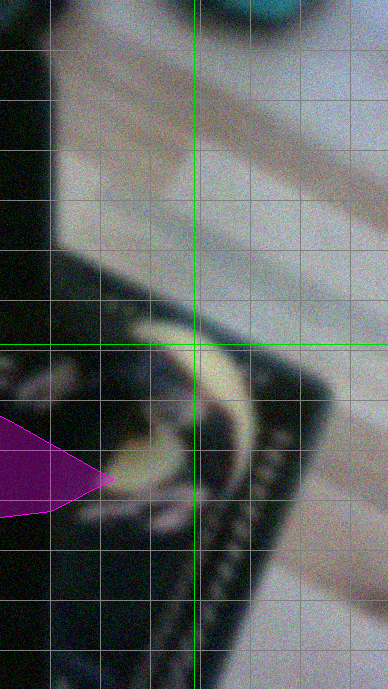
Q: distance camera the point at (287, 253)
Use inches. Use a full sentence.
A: From the lens, the point at (287, 253) is about 7.3 in away.
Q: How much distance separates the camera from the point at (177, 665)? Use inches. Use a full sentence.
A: From where the picture was taken, the point at (177, 665) is about 4.5 in away.
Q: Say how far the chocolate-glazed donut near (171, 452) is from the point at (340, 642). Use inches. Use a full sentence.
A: As the crow flies, the chocolate-glazed donut near (171, 452) to the point at (340, 642) is 5.1 in.
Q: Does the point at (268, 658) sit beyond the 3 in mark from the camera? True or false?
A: true
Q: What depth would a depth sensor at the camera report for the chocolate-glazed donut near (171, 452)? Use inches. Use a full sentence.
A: The distance between the lens and the chocolate-glazed donut near (171, 452) is 4.3 in.
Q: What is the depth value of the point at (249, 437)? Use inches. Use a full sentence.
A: The point at (249, 437) lies at roughly 4.4 in from the camera.
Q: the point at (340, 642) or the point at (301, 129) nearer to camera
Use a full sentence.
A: Between the point at (340, 642) and the point at (301, 129), the one more in the foreground is the point at (340, 642).
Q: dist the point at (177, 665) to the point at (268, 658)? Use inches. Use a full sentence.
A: The distance from the point at (177, 665) to the point at (268, 658) is 2.5 in.
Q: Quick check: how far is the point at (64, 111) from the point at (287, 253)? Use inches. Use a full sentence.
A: Between the point at (64, 111) and the point at (287, 253), the distance is 5.7 in.
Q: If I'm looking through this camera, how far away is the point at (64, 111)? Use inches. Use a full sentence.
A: The distance from the camera to the point at (64, 111) is 7.5 in.
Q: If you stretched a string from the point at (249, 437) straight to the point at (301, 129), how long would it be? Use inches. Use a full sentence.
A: The point at (249, 437) and the point at (301, 129) are 7.2 in apart.
